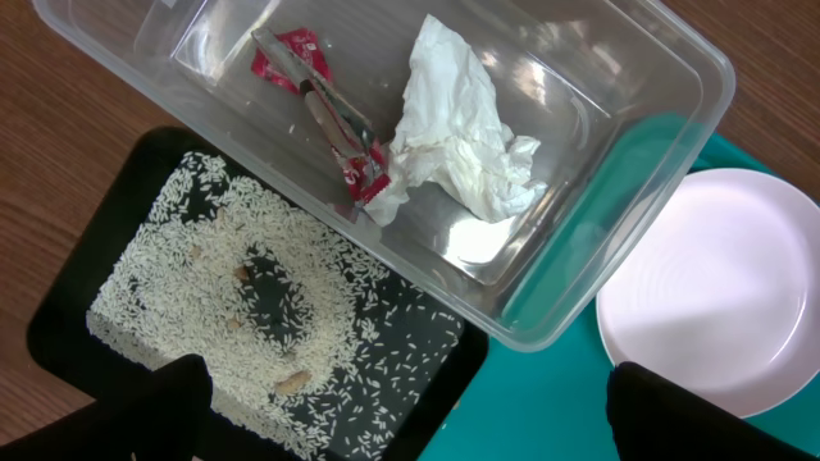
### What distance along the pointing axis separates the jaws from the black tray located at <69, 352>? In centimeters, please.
15.6

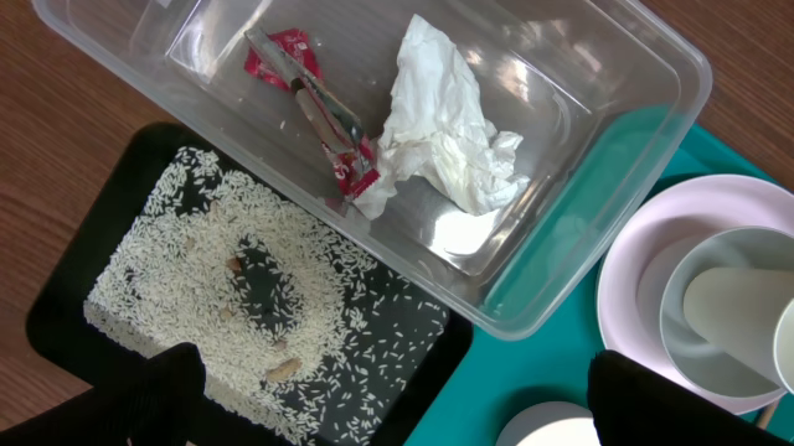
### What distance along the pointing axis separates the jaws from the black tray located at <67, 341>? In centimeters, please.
16.8

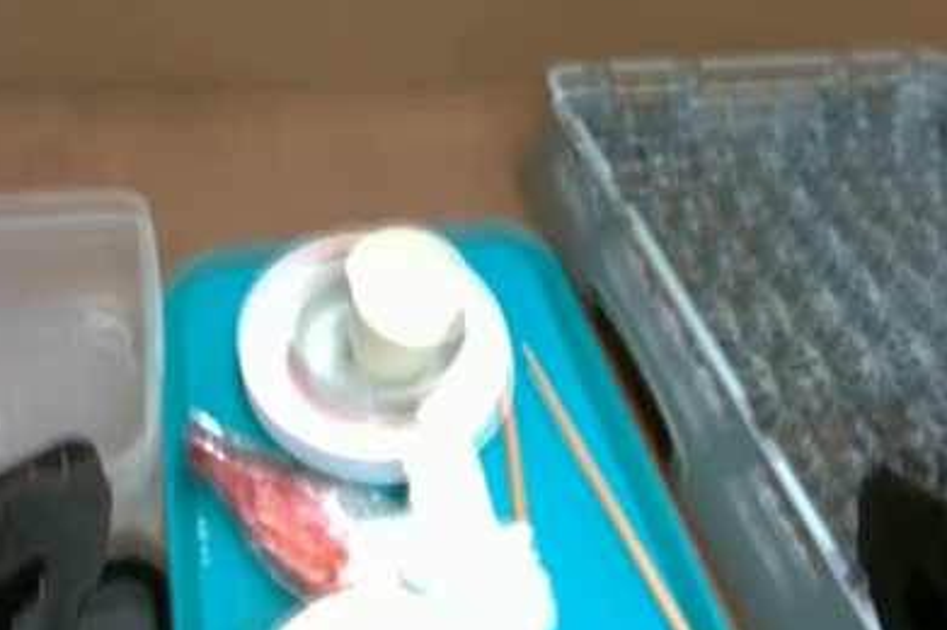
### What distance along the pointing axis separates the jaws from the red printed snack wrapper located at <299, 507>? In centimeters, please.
26.3

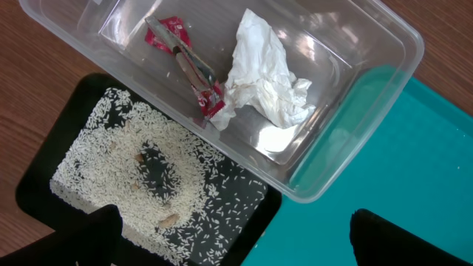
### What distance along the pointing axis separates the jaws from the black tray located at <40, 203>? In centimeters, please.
15.7

